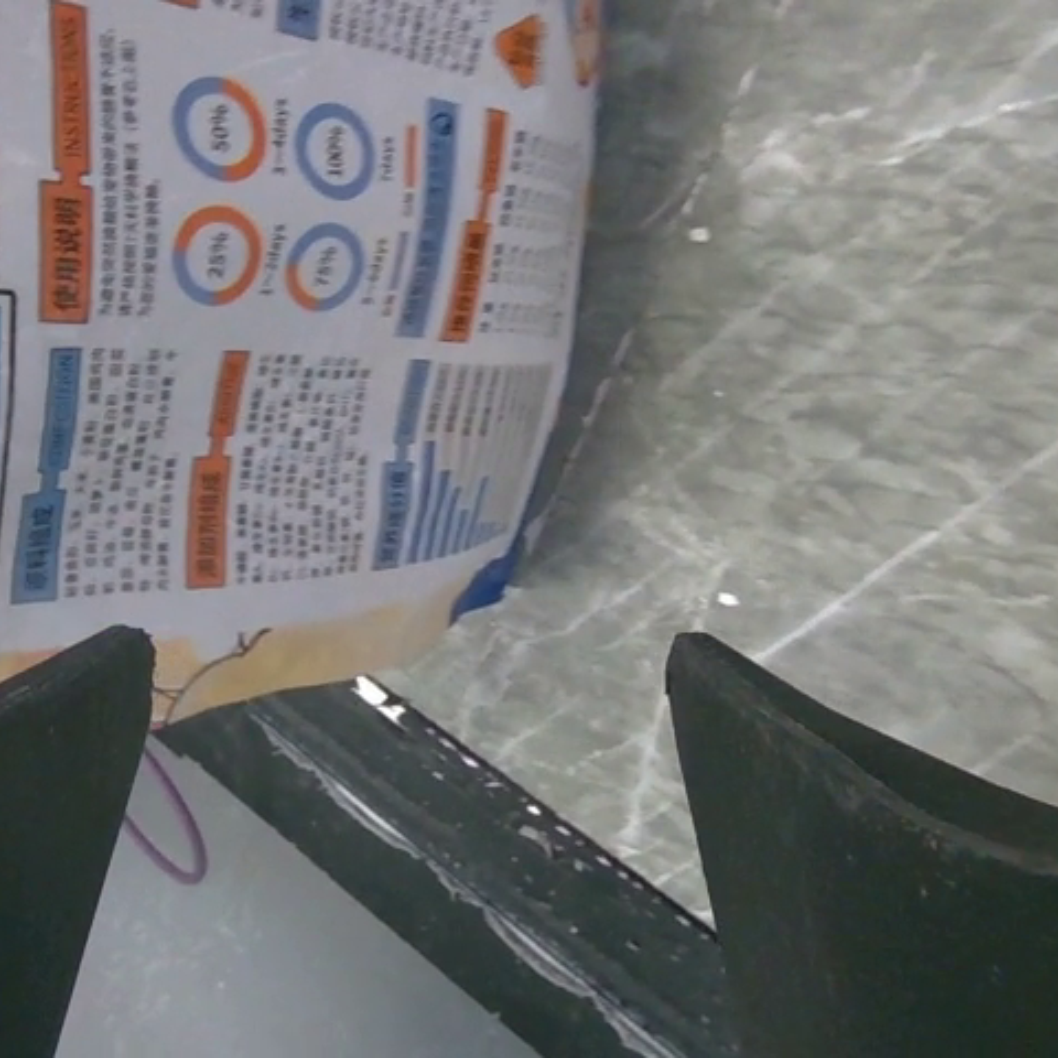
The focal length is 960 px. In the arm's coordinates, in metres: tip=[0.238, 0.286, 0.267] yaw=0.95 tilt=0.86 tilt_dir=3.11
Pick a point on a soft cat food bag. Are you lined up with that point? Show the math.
Soft cat food bag: pixel (38, 340)
Going straight down, the gripper lands at: (799, 468)
Gap right in the image ~ -0.119 m
Gap up in the image ~ 0.046 m
Image right, in the arm's axes = (cos(yaw), sin(yaw)) = (cos(0.95), sin(0.95)) = (0.582, 0.813)
Image up, in the arm's axes = (-sin(yaw), cos(yaw)) = (-0.813, 0.582)
Move = gap right * image right + gap up * image up = -0.119 * (0.582, 0.813) + 0.046 * (-0.813, 0.582) = (-0.107, -0.070) m
New position = tip + move = (0.238, 0.286) + (-0.107, -0.070) = (0.131, 0.216) m
Distance to move = sqrt((-0.107)**2 + (-0.070)**2) = 0.128 m
Lined up (within 0.02 m)? 0.128 >= 0.02, so no
